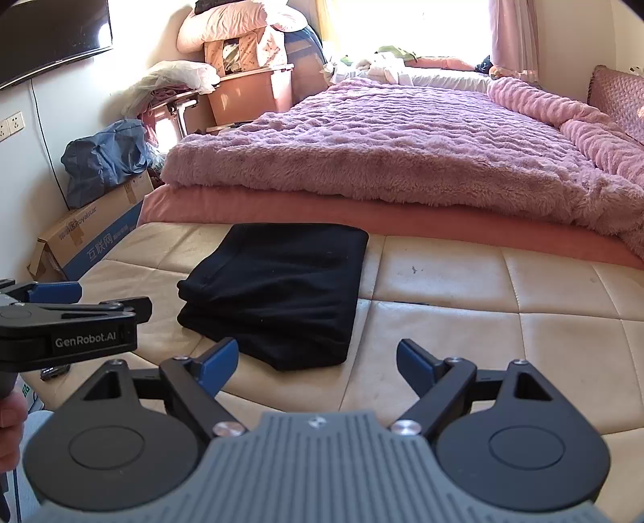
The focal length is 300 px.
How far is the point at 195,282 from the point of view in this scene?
0.371 meters

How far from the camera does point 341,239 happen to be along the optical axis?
426mm

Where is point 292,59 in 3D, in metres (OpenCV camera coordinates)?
(-0.190, -1.515, 1.754)

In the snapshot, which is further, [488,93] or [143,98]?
[488,93]

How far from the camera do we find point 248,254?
427 mm

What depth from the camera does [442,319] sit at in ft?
1.095

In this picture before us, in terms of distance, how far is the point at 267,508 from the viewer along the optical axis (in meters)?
0.036

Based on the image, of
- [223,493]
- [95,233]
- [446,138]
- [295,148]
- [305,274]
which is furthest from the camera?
[95,233]

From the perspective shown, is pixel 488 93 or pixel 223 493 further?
pixel 488 93

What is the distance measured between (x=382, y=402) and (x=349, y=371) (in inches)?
1.94

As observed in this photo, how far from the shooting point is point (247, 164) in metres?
0.577

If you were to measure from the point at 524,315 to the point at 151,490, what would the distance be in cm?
40.3

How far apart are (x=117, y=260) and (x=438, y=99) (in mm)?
1524

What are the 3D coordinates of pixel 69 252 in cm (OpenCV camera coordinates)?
(-101.0, -7.6, 91.0)

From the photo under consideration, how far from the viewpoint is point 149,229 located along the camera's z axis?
62.4 cm

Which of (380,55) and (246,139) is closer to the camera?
(246,139)

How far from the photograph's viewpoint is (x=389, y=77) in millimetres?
1694

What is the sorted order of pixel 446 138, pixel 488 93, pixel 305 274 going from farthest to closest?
1. pixel 488 93
2. pixel 446 138
3. pixel 305 274

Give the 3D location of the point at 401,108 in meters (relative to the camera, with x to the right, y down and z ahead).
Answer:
(0.330, -0.647, 1.040)

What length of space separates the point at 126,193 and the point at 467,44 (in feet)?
8.279

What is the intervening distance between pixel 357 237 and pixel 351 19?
226.8cm

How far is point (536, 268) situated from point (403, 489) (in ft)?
1.529

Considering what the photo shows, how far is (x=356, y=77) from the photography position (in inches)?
69.39
